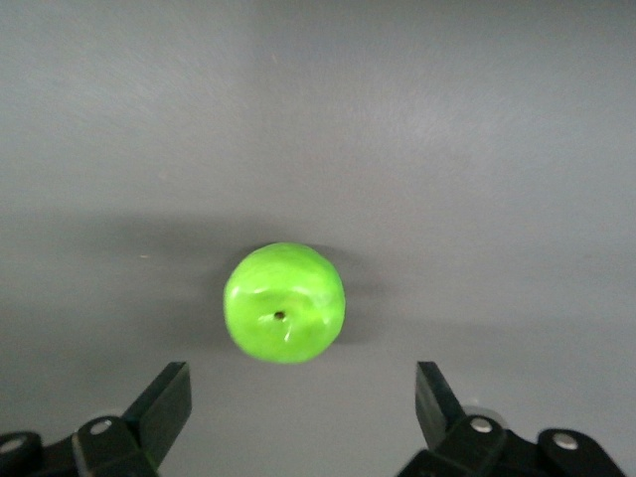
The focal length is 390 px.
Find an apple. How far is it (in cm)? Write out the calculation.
Location: (283, 293)
Edge pixels: (224, 302), (345, 302)
Span in the image = 345 - 224 = 121 px
Real span ≈ 7.2 cm
Depth = focal length · real span / span in the image = 390 · 7.2 / 121 = 23.2 cm
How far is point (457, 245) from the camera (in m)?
0.286
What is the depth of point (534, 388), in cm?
31.2
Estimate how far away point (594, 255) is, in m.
0.288
